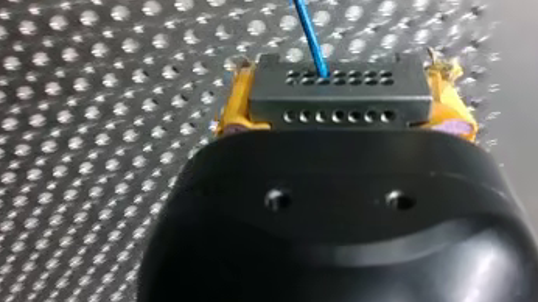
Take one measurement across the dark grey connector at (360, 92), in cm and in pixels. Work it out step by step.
Actual size ≈ 4.7 cm
Edges: (251, 91), (429, 93)
Size in pixels = √((429 − 251)² + (93 − 91)²) = 178 px
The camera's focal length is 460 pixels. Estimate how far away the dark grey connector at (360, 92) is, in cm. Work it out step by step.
Depth = focal length × actual size ÷ size in pixels = 460 × 4.7 ÷ 178 = 12.1 cm
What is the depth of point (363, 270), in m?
0.069
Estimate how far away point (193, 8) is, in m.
0.283
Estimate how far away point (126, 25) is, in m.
0.289
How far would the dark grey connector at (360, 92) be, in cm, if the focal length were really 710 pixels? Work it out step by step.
Depth = focal length × actual size ÷ size in pixels = 710 × 4.7 ÷ 178 = 18.7 cm
